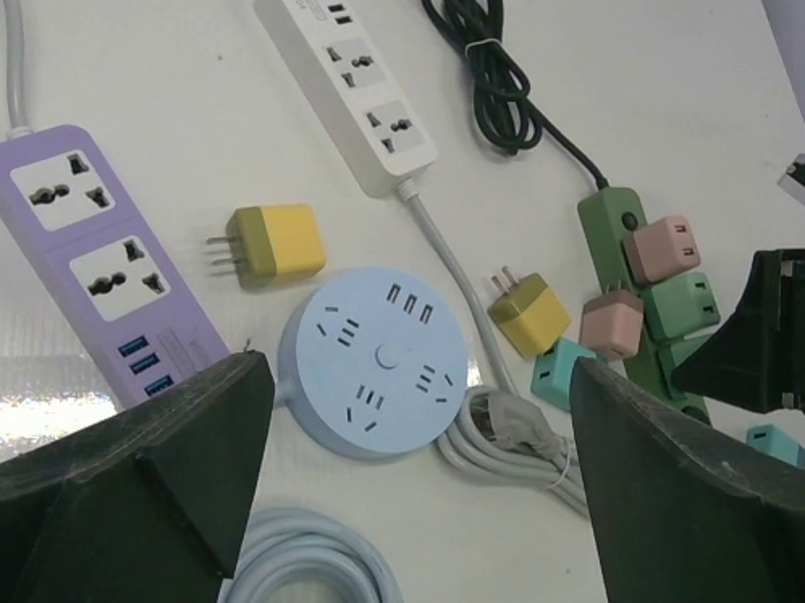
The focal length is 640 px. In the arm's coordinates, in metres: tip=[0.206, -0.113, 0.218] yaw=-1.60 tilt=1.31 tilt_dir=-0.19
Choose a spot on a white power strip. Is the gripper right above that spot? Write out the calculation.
White power strip: pixel (311, 21)
Going straight down, the gripper lands at: (218, 458)
Gap right in the image ≈ 0.014 m
Gap up in the image ≈ 0.270 m
Image right, in the arm's axes = (cos(yaw), sin(yaw)) = (cos(-1.60), sin(-1.60)) = (-0.029, -1.000)
Image up, in the arm's axes = (-sin(yaw), cos(yaw)) = (1.000, -0.029)
Move = gap right · image right + gap up · image up = 0.014 · (-0.029, -1.000) + 0.270 · (1.000, -0.029) = (0.270, -0.022) m
New position = tip + move = (0.206, -0.113) + (0.270, -0.022) = (0.476, -0.135) m
Distance to move = √(0.270² + (-0.022)²) = 0.271 m
Lined up (within 0.02 m)? 0.271 ≥ 0.02, so no
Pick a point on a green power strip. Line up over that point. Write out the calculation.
Green power strip: pixel (613, 212)
Going straight down, the gripper lands at: (218, 458)
Gap right in the image ≈ 0.271 m
Gap up in the image ≈ 0.208 m
Image right, in the arm's axes = (cos(yaw), sin(yaw)) = (cos(-1.60), sin(-1.60)) = (-0.029, -1.000)
Image up, in the arm's axes = (-sin(yaw), cos(yaw)) = (1.000, -0.029)
Move = gap right · image right + gap up · image up = 0.271 · (-0.029, -1.000) + 0.208 · (1.000, -0.029) = (0.200, -0.277) m
New position = tip + move = (0.206, -0.113) + (0.200, -0.277) = (0.406, -0.390) m
Distance to move = √(0.200² + (-0.277)²) = 0.342 m
Lined up already (within 0.02 m)? 0.342 ≥ 0.02, so no
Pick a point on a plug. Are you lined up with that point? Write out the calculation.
Plug: pixel (531, 314)
Going straight down, the gripper lands at: (218, 458)
Gap right in the image ≈ 0.185 m
Gap up in the image ≈ 0.105 m
Image right, in the arm's axes = (cos(yaw), sin(yaw)) = (cos(-1.60), sin(-1.60)) = (-0.029, -1.000)
Image up, in the arm's axes = (-sin(yaw), cos(yaw)) = (1.000, -0.029)
Move = gap right · image right + gap up · image up = 0.185 · (-0.029, -1.000) + 0.105 · (1.000, -0.029) = (0.100, -0.188) m
New position = tip + move = (0.206, -0.113) + (0.100, -0.188) = (0.306, -0.301) m
Distance to move = √(0.100² + (-0.188)²) = 0.213 m
Lined up (within 0.02 m)? 0.213 ≥ 0.02, so no
